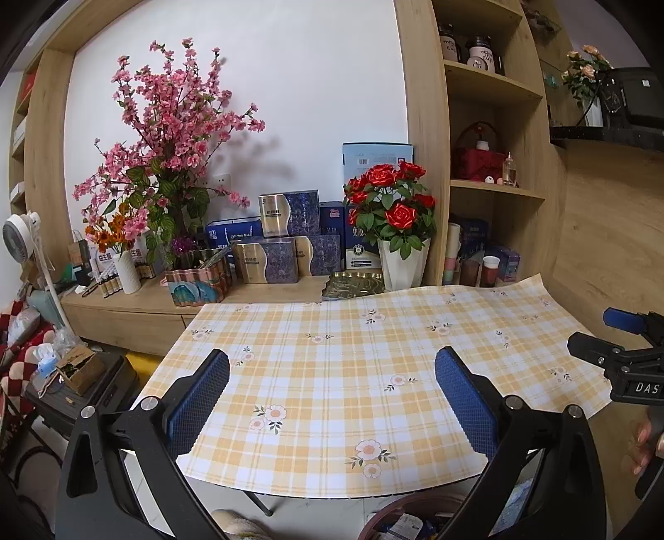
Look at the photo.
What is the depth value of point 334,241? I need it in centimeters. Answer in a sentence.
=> It's about 93.8 centimetres away.
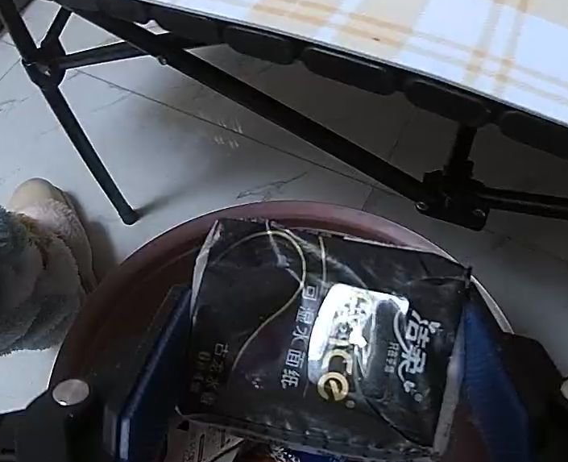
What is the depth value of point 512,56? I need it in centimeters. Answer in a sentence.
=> It's about 12.2 centimetres away.
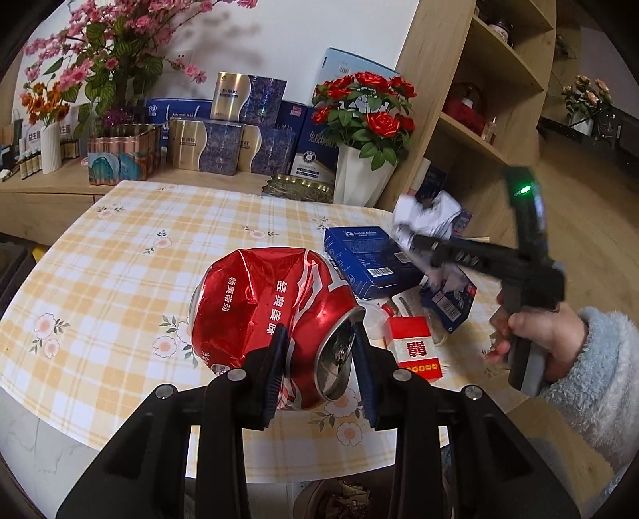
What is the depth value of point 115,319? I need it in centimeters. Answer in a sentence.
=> It's about 20.6 centimetres away.
